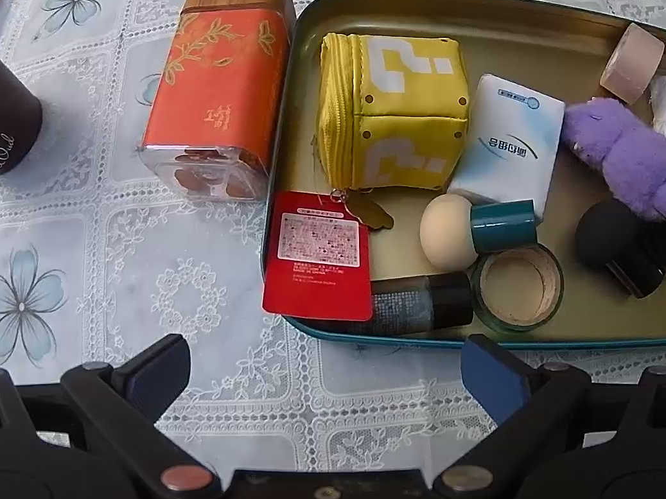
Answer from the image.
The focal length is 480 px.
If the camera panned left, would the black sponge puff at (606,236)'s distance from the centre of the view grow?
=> yes
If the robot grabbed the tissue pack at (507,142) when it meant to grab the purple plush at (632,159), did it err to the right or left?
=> left
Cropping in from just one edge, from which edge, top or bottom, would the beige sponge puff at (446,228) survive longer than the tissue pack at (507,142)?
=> top
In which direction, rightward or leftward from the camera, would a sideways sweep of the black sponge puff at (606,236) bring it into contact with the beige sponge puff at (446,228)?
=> leftward
